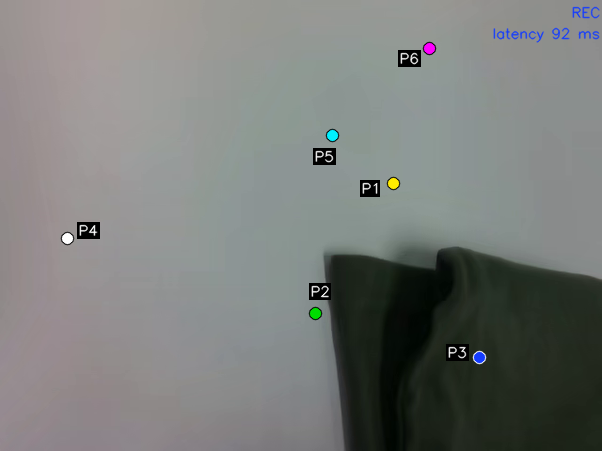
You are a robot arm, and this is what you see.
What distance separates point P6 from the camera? 275 millimeters
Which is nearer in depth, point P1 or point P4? point P4
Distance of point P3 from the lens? 234 millimeters
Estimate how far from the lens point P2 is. 202 millimeters
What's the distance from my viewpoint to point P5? 226 millimeters
